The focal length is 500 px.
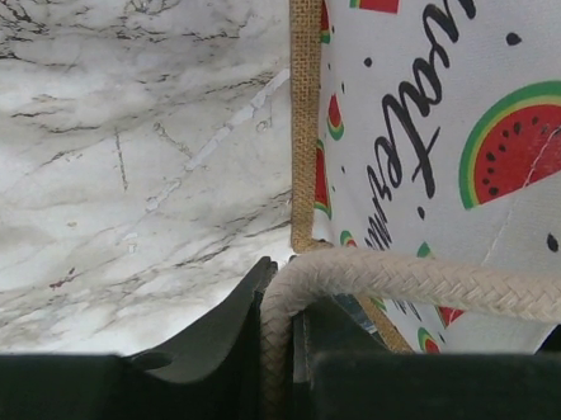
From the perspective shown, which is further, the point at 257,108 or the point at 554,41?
the point at 257,108

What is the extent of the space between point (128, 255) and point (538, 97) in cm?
19.7

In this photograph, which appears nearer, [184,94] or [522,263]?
[522,263]

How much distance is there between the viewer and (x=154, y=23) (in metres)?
0.180

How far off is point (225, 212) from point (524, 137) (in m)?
0.171

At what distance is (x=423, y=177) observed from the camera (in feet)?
0.496

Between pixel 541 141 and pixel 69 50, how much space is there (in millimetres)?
151

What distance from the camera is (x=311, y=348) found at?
80 mm

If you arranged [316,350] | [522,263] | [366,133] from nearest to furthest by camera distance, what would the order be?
[316,350]
[522,263]
[366,133]

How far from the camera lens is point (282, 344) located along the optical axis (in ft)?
0.281

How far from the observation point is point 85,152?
0.200m

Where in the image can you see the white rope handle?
(468, 291)

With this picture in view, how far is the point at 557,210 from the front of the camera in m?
0.108

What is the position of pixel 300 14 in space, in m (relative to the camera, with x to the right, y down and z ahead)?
(0.008, -0.079, 0.199)

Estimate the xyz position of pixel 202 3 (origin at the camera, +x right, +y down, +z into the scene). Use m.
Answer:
(-0.029, -0.076, 0.183)

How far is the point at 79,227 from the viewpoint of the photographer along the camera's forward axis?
0.222 m

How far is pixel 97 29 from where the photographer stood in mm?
173

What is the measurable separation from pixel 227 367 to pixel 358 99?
0.129 meters
